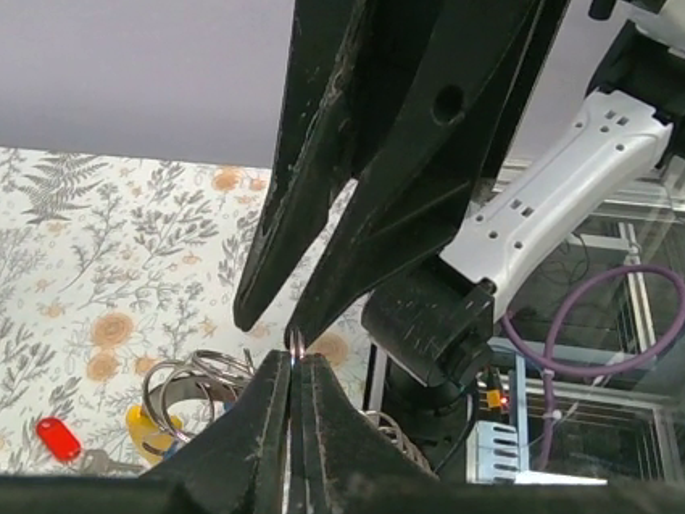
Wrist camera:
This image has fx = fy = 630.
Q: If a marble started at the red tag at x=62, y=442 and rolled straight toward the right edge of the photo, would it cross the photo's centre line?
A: yes
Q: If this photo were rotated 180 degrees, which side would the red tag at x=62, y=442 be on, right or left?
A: right
